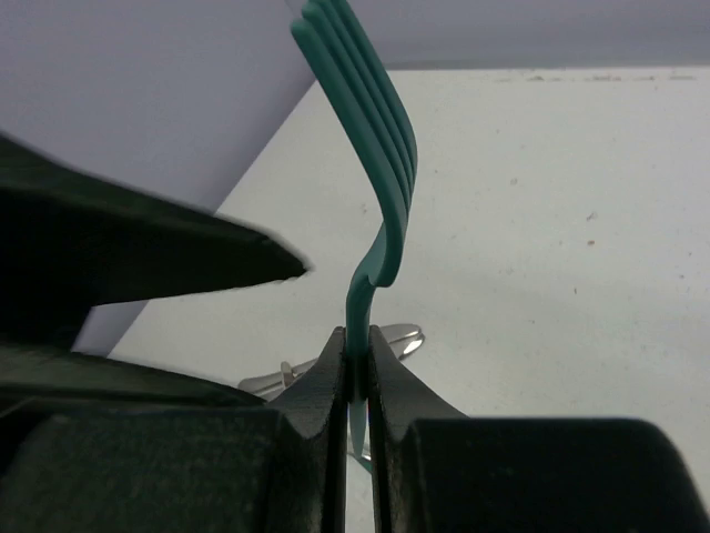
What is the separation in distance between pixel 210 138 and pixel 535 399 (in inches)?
25.41

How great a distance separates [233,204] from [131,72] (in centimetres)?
23.5

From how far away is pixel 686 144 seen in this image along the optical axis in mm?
373

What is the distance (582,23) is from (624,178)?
209mm

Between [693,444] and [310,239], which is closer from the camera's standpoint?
[693,444]

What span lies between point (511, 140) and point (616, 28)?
157mm

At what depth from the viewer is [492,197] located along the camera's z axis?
0.453 meters

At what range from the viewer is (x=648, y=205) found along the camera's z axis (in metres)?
0.363

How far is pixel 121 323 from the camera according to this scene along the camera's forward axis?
72.0cm

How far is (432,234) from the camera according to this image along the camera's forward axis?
18.44 inches

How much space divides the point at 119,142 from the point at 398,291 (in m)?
0.491

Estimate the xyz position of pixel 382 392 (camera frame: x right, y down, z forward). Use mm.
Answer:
(4, 24, 88)

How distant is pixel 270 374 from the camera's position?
0.482 m

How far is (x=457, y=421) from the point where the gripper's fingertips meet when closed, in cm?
11.6

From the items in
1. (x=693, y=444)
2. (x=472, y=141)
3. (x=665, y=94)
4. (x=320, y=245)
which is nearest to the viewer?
(x=693, y=444)

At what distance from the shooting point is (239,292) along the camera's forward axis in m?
0.588

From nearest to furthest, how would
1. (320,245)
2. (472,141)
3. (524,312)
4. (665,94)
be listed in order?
(524,312), (665,94), (472,141), (320,245)

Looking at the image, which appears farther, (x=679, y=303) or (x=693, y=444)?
(x=679, y=303)

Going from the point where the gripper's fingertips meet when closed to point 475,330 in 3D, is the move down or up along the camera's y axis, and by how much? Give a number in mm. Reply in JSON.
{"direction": "down", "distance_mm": 33}

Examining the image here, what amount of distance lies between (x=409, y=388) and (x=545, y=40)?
565mm

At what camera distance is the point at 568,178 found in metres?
0.417

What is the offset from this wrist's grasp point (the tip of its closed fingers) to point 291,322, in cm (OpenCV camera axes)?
(-8.3, 3.9, 36.0)

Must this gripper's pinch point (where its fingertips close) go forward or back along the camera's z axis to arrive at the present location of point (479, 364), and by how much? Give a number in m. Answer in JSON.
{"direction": "forward", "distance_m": 0.220}

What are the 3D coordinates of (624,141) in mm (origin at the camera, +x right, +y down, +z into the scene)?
(244, -124, 405)

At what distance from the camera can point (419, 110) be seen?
1.931ft

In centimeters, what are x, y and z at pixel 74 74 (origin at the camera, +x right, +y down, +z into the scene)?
(-39.1, -26.8, 58.2)

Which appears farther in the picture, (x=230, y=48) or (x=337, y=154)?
(x=230, y=48)
